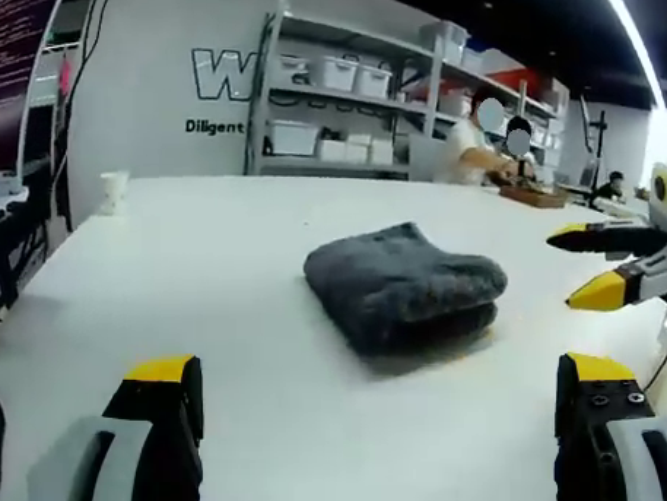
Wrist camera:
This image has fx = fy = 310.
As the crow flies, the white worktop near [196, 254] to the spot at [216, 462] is 333mm.
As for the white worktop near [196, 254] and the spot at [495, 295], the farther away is the white worktop near [196, 254].
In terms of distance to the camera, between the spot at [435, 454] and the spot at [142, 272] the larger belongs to the spot at [142, 272].
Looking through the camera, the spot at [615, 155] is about 3928mm away.
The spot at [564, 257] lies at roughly 556mm from the camera.
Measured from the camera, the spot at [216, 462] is 151mm away.
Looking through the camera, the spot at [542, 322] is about 319mm away.
